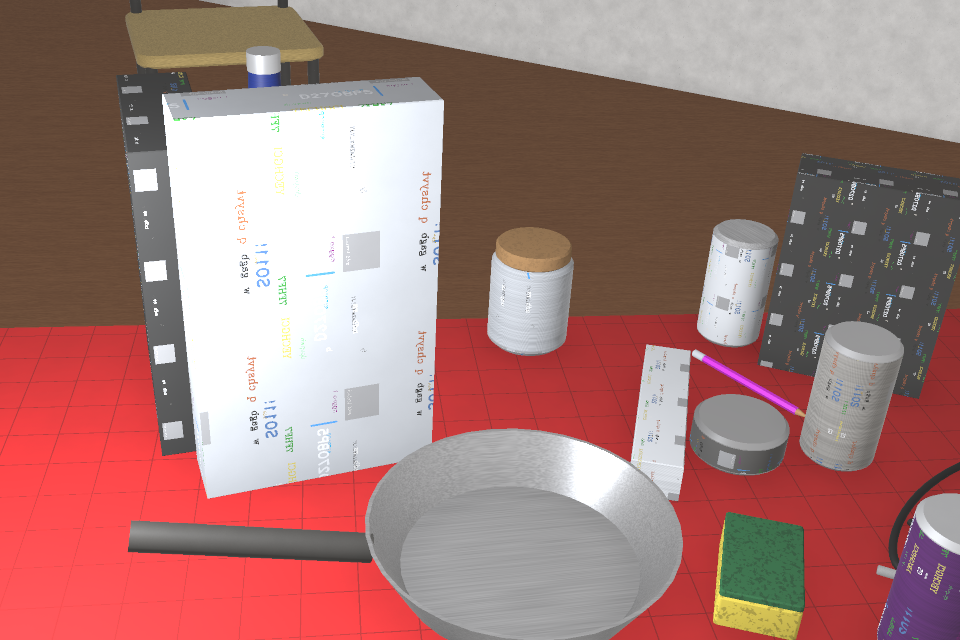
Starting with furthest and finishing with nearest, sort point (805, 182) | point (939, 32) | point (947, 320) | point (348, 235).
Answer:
point (939, 32), point (947, 320), point (805, 182), point (348, 235)

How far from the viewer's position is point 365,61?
4099mm

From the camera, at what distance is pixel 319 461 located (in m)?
0.926

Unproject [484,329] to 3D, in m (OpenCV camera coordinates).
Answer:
(0.005, 0.010, 1.166)

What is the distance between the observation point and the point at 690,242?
2.877 meters

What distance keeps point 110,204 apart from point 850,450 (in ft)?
7.769

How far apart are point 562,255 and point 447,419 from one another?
7.89 inches

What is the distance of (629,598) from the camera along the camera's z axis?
0.823 meters

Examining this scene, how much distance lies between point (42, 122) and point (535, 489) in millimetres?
2926

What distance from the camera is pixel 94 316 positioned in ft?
7.858

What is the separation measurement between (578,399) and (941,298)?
0.355 m

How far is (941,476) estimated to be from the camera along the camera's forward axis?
0.972 metres

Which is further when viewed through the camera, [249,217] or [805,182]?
[805,182]

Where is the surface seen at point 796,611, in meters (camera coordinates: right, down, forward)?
(0.226, 0.208, 0.784)

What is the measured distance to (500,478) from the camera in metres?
0.931

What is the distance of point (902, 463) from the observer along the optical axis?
0.996m

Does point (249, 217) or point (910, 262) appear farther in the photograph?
point (910, 262)
